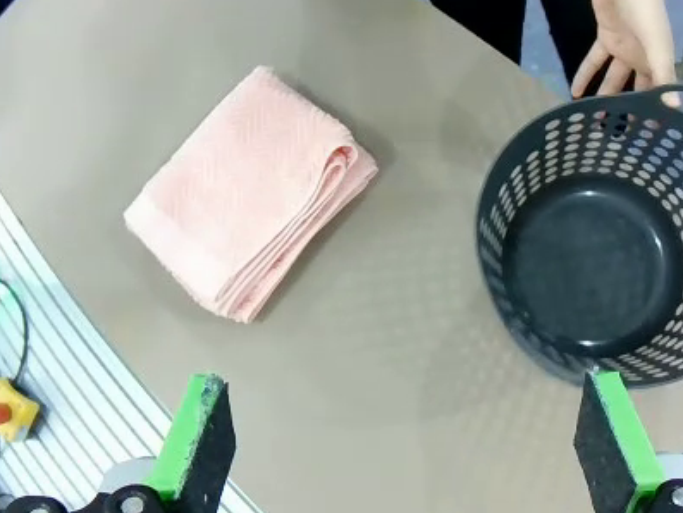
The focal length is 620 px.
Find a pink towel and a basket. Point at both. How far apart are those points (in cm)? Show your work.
Pink towel: pixel (270, 167), depth: about 69.3 cm
Basket: pixel (623, 233), depth: about 66.9 cm
Offset in the image plane: about 40.4 cm
Depth offset = 69.3 - 66.9 = 2.4 cm
Distance = sqrt(offset in the image plane^2 + depth offset^2) = sqrt(40.4^2 + 2.4^2) = 40.5 cm
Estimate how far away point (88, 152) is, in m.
0.804
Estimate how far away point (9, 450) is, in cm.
86.0
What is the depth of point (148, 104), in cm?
80.8
